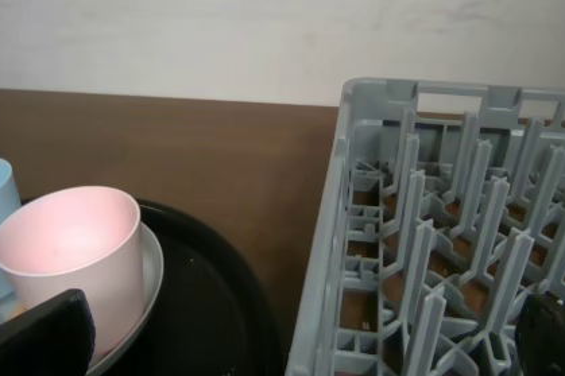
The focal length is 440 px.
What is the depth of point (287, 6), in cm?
56.7
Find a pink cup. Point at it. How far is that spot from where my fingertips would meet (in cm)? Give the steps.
Where the fingertips would meet: pixel (297, 315), depth: about 9.5 cm
Pink cup: pixel (66, 241), depth: about 27.5 cm
Forward = object depth - fingertip depth = 27.5 - 9.5 = 18.0 cm
Right of the fingertips: about -14.6 cm
Down from the fingertips: about 2.1 cm
Straight-line distance = sqrt(forward^2 + right^2 + down^2) = sqrt(18.0^2 + (-14.6)^2 + 2.1^2) = 23.3 cm
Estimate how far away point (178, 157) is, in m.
0.501
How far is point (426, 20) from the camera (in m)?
0.553
